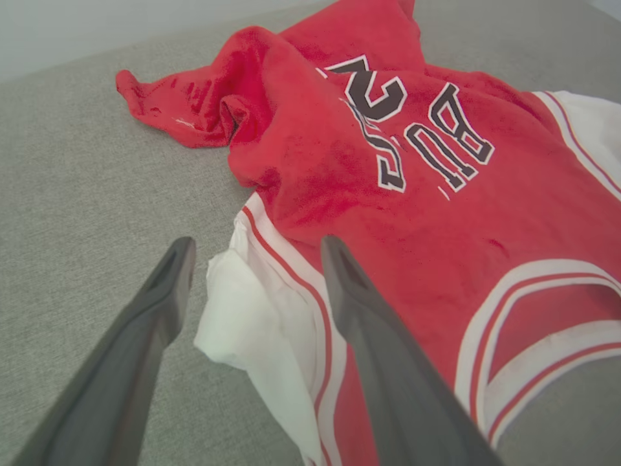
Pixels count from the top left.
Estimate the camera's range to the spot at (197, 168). 0.220 meters
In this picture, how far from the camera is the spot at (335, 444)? 0.154 meters
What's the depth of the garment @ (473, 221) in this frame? 0.221 meters
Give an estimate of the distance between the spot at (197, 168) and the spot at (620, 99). 0.408 meters
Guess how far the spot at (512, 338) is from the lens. 0.192 meters
